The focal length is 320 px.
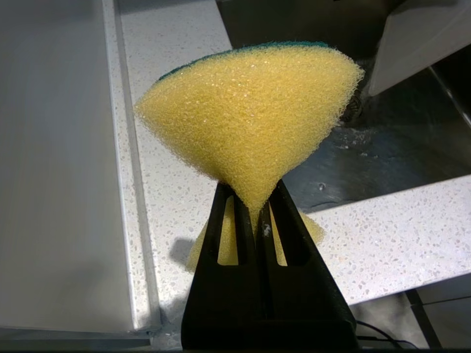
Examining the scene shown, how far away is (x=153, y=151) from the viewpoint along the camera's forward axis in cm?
40.4

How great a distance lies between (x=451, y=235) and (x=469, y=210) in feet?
0.131

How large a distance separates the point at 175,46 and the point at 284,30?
0.261 m

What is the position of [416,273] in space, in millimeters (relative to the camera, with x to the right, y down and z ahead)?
(180, 97, 320)

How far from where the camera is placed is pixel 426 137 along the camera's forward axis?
655mm

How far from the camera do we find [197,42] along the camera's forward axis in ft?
1.580

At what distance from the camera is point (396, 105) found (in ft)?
2.275

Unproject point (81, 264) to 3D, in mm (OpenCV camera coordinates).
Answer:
(-155, 89, 310)

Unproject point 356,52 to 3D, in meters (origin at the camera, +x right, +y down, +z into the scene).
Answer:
(0.269, -0.279, 0.718)

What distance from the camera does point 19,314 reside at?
21.7 centimetres

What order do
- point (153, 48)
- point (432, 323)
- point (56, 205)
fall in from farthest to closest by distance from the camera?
point (432, 323) → point (153, 48) → point (56, 205)

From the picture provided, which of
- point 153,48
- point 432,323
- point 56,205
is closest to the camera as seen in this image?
point 56,205

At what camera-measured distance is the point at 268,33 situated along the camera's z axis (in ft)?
2.070

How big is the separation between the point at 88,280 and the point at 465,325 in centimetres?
92.9

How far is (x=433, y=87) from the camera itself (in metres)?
0.709

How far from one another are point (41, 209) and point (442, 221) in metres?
0.405

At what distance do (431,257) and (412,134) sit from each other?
1.341ft

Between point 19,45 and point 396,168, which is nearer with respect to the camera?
point 19,45

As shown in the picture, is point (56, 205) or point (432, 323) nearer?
point (56, 205)

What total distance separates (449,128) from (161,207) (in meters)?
0.613

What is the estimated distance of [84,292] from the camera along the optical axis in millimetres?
302

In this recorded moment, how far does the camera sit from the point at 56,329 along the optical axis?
254mm

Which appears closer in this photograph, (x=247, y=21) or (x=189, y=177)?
(x=189, y=177)
